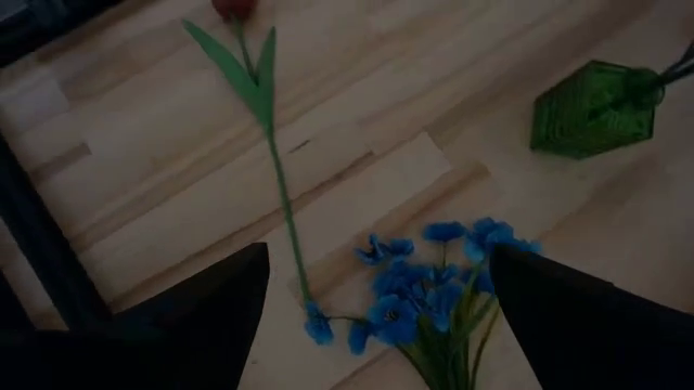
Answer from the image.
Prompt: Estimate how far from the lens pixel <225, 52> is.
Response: approx. 29.4 centimeters

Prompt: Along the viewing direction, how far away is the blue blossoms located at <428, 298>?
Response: approx. 27.3 centimeters

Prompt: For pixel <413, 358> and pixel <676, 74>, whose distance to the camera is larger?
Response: pixel <413, 358>

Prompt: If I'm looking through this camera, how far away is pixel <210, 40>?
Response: approx. 29.1 centimeters

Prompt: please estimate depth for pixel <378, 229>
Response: approx. 30.4 centimeters

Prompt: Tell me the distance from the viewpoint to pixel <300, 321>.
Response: approx. 29.1 centimeters

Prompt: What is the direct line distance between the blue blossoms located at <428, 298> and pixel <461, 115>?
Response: approx. 16.5 centimeters

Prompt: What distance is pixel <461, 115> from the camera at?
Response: approx. 31.9 centimeters

